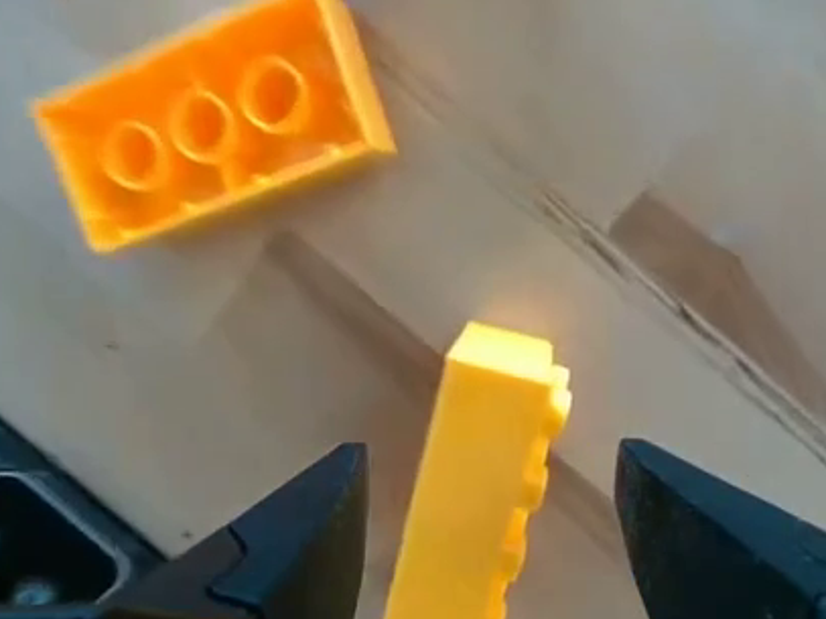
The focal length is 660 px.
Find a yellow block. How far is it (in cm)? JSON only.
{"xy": [479, 498], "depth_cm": 12.2}
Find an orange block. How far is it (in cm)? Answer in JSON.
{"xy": [212, 114], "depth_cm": 12.7}
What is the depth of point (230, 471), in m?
0.168
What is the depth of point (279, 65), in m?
0.120
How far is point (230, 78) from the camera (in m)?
0.125
